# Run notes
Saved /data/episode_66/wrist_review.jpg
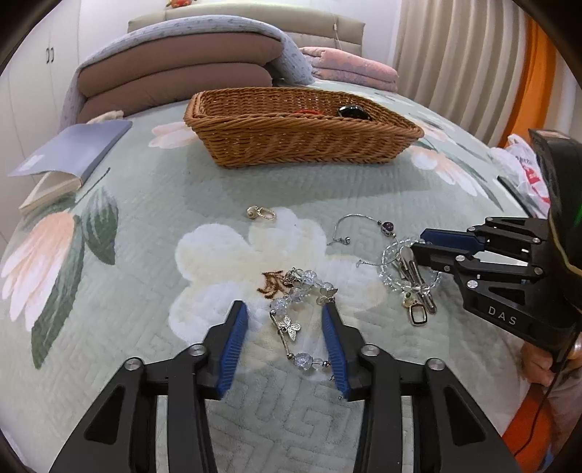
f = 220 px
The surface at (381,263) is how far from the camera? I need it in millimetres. 154 millimetres.
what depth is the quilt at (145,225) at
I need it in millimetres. 161 millimetres.
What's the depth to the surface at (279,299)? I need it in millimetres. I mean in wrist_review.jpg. 128 millimetres.
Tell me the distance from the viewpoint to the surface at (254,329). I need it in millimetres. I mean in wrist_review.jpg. 117 millimetres.
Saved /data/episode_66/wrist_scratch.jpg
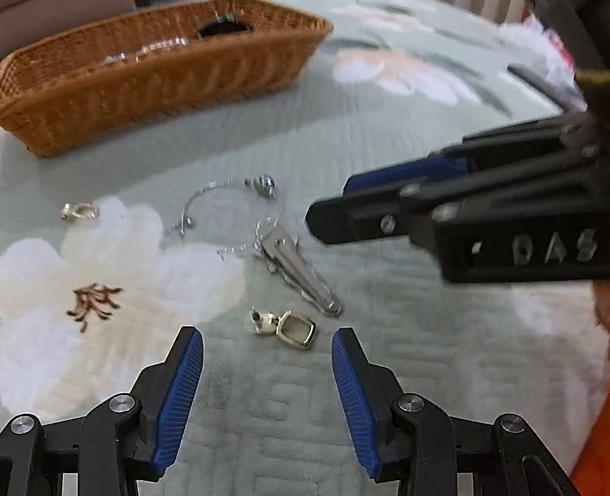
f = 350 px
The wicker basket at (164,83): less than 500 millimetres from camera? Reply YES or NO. YES.
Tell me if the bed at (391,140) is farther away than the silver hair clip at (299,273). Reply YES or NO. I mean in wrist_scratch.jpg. YES.
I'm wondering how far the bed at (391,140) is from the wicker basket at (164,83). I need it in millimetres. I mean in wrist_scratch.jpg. 165 millimetres.
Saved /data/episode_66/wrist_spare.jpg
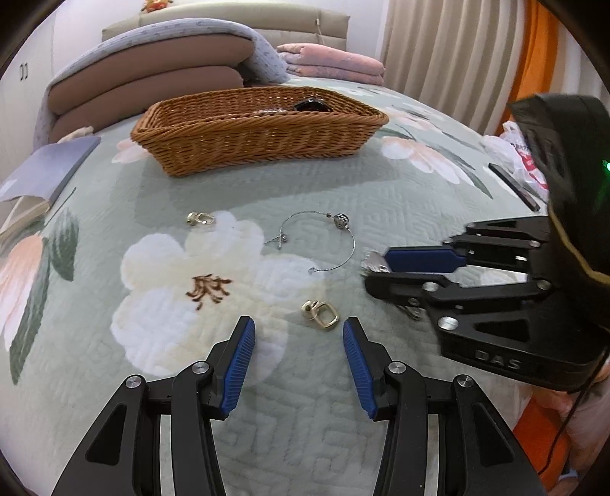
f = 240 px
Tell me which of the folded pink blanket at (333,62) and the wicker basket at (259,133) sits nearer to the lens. The wicker basket.
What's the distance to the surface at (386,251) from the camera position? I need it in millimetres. 154 millimetres.
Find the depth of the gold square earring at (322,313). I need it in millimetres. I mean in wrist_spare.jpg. 133 millimetres.
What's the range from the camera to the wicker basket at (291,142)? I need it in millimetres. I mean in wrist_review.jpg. 199 millimetres.
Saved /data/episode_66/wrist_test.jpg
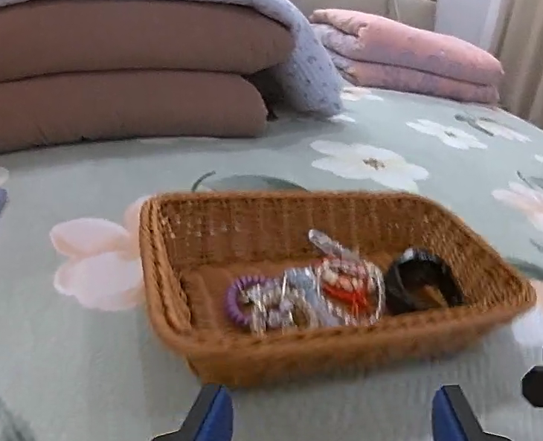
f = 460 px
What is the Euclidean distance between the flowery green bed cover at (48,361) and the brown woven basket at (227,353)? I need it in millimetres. 146 millimetres.
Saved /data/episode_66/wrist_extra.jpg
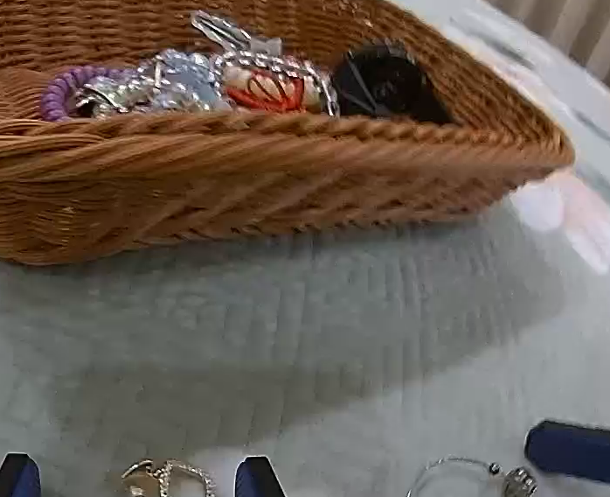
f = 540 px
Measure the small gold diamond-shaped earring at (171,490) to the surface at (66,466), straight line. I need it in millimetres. 26 millimetres.
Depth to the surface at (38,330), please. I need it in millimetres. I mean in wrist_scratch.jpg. 123 millimetres.
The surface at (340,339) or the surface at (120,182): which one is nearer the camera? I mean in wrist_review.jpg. The surface at (340,339).
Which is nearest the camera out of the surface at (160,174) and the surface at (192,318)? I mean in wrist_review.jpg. The surface at (192,318).
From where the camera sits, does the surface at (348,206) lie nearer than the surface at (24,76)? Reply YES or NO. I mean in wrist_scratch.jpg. YES.
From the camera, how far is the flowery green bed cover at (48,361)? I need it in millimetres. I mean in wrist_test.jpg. 280 millimetres.
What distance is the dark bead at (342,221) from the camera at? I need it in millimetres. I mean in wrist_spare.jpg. 178 millimetres.
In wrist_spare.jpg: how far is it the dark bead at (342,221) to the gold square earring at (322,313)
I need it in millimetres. 78 millimetres.
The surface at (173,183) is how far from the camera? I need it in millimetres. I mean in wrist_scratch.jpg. 193 millimetres.
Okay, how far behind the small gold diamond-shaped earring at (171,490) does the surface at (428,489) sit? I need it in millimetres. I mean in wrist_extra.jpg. 29 millimetres.
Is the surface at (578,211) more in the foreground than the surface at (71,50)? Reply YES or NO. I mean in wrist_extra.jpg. NO.
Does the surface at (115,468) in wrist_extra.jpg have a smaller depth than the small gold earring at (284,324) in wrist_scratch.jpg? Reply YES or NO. YES.
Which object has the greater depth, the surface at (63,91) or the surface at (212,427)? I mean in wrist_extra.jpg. The surface at (63,91).
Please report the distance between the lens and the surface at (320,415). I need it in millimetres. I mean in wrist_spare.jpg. 96 millimetres.
